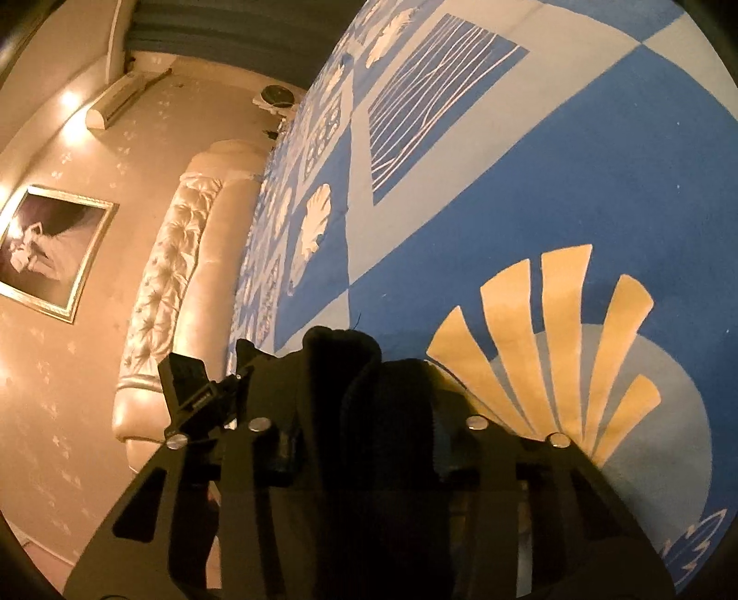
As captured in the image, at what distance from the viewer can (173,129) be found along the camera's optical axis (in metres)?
1.630

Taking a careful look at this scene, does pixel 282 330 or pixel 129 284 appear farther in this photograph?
pixel 129 284

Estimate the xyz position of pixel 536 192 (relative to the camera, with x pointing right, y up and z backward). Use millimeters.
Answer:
(58, 37, -81)

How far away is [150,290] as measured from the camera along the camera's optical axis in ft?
3.591

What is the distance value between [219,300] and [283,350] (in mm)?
1030

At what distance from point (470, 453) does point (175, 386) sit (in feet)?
1.110

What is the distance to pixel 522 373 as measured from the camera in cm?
7.7

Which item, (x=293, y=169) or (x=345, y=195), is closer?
(x=345, y=195)

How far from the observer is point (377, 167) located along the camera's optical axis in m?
0.200

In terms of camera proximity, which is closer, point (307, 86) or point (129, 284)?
point (129, 284)

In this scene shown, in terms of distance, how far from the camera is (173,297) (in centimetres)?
111.6

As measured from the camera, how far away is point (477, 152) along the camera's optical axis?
0.361 ft

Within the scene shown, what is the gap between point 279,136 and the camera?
166.4cm

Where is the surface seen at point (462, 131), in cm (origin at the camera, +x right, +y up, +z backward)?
(4.7, 8.5, -12.1)

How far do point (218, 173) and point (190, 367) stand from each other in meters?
1.543

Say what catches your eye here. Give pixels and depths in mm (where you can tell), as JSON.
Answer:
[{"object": "pants", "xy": [355, 382]}, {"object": "cream tufted headboard", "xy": [170, 286], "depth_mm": 1132}, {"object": "air conditioner", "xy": [119, 101]}, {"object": "bedspread", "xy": [554, 162], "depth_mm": 75}]

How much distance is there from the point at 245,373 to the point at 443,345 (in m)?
0.247

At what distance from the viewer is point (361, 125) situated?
0.262m
